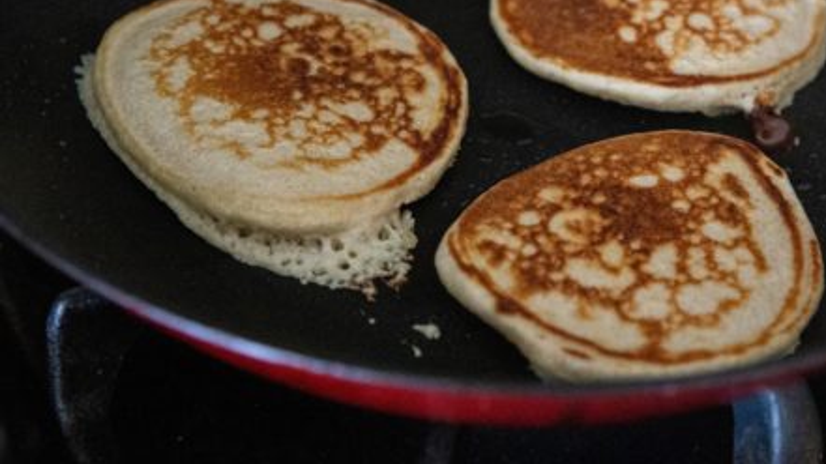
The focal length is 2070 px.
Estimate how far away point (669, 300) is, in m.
0.50
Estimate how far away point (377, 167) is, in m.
0.53
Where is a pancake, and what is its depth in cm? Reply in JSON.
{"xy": [281, 120], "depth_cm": 53.5}
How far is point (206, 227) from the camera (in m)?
0.51
